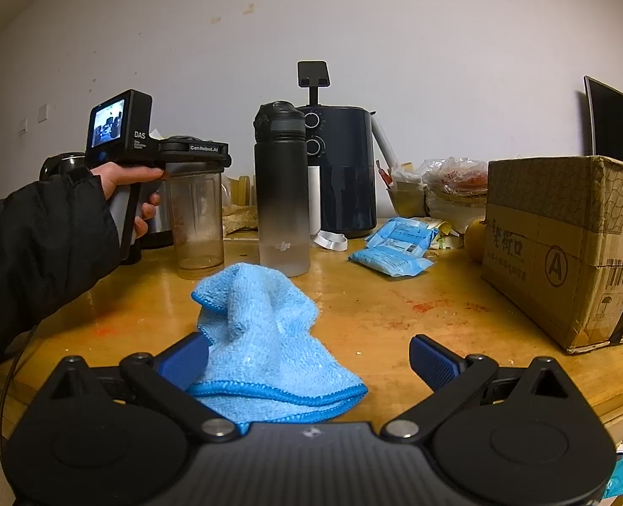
**depth check: the table near 396,310 beyond the spot at pixel 375,261? True or false?**
False

**How much more distant from the viewpoint is the spot at pixel 467,289 than the spot at pixel 72,386? Use a full sentence.**
The range offset of the spot at pixel 467,289 beyond the spot at pixel 72,386 is 0.31 metres.

**Is the spot at pixel 211,159 nearer to the point the photo was taken from than the spot at pixel 110,49? True or false?**
True

